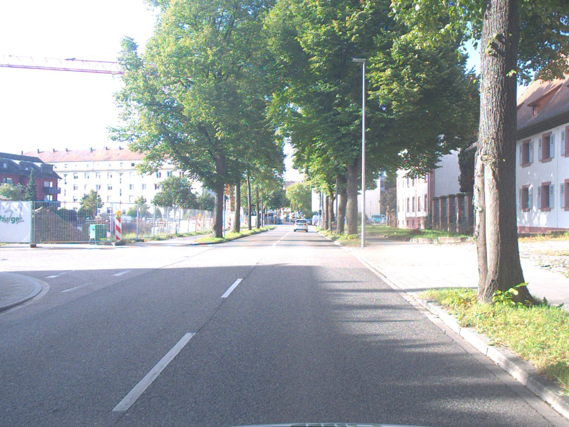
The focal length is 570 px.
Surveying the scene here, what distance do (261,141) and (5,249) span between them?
2343cm

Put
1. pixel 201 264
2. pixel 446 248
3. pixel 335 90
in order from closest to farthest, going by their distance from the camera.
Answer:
pixel 201 264 < pixel 446 248 < pixel 335 90

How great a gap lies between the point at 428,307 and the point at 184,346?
169 inches

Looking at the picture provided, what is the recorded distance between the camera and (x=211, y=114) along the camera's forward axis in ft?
98.2

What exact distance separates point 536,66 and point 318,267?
24.5ft

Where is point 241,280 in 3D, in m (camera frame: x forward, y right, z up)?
(12.73, -0.94, -1.41)

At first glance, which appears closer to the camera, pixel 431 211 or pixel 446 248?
pixel 446 248

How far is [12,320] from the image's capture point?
871cm

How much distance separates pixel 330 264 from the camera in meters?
16.8

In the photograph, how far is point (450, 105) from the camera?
28.0 meters

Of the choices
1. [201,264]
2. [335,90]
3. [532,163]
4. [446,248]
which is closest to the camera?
[201,264]

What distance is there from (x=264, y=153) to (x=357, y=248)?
91.5ft

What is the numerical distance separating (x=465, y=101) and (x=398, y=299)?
2085 cm

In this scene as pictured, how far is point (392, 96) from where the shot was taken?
27.1 metres

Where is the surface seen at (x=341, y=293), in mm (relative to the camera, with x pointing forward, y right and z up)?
(10828, 1076, -1443)

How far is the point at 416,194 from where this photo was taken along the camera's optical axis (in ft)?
246

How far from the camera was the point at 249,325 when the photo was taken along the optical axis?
7.89 m

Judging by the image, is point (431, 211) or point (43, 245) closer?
point (43, 245)

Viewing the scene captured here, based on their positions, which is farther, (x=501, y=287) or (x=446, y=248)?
(x=446, y=248)

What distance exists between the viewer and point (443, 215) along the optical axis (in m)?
61.8

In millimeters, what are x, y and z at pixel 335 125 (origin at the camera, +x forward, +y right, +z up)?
(32153, 2865, 4690)

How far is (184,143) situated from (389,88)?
48.6ft

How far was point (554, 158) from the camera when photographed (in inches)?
1347
